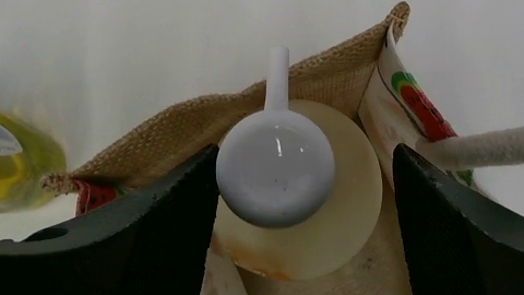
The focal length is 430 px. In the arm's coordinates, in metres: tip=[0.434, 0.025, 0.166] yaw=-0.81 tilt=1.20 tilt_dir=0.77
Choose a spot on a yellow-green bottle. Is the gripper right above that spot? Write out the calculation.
Yellow-green bottle: at (9, 153)
Where the gripper would land: (305, 152)
Error right in the picture ≈ -0.176 m
Error up in the picture ≈ 0.018 m
Picture right, in the arm's axes = (cos(yaw), sin(yaw)) = (cos(-0.81), sin(-0.81)) = (0.689, -0.724)
Picture up, in the arm's axes = (-sin(yaw), cos(yaw)) = (0.724, 0.689)
Move = error right × picture right + error up × picture up = -0.176 × (0.689, -0.724) + 0.018 × (0.724, 0.689) = (-0.108, 0.140) m
Target = tip + move = (0.434, 0.025) + (-0.108, 0.140) = (0.326, 0.165) m
Distance to move = √((-0.108)² + 0.140²) = 0.177 m
Lined up (within 0.02 m)? 0.177 ≥ 0.02, so no
